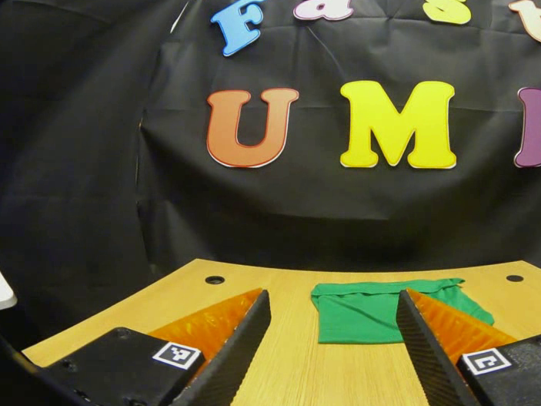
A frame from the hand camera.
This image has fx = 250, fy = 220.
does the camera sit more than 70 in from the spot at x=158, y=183 no
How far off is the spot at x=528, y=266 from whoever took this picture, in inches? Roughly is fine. About 16 in from the camera.
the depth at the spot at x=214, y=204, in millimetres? The depth is 778 mm.
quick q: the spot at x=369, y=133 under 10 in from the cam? no
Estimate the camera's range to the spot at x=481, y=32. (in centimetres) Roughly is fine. About 39 cm from the camera.
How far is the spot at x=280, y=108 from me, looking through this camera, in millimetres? Somewhere near 678 mm.
